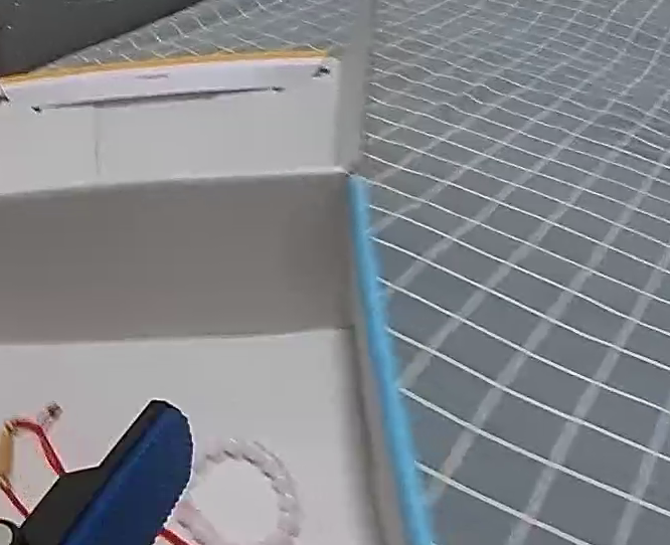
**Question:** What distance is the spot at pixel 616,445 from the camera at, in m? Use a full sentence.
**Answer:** Seen from the camera, the spot at pixel 616,445 lies at a depth of 0.318 metres.

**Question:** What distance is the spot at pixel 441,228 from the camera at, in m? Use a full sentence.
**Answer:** Seen from the camera, the spot at pixel 441,228 lies at a depth of 0.480 metres.

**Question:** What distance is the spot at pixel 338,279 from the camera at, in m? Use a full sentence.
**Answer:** Seen from the camera, the spot at pixel 338,279 lies at a depth of 0.363 metres.

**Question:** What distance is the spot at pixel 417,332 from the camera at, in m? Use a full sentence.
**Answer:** Seen from the camera, the spot at pixel 417,332 lies at a depth of 0.394 metres.

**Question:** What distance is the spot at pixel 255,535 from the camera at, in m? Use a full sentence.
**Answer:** Seen from the camera, the spot at pixel 255,535 lies at a depth of 0.294 metres.

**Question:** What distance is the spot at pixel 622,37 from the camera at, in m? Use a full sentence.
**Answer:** Seen from the camera, the spot at pixel 622,37 lies at a depth of 0.818 metres.

